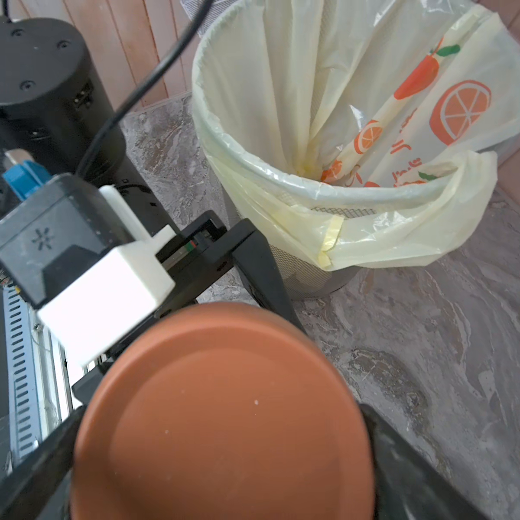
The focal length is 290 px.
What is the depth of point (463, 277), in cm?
44.1
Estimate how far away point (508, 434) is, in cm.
35.9
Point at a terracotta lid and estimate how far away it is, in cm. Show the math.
Pixel: (222, 428)
Opposite edges: (86, 411), (359, 411)
Size in pixels = 359 - 86 = 273 px
Actual size ~ 7.0 cm
Depth = focal length * actual size / size in pixels = 290 * 7.0 / 273 = 7.4 cm
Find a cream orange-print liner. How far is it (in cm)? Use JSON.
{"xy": [422, 76], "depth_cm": 29.3}
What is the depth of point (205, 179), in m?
0.56
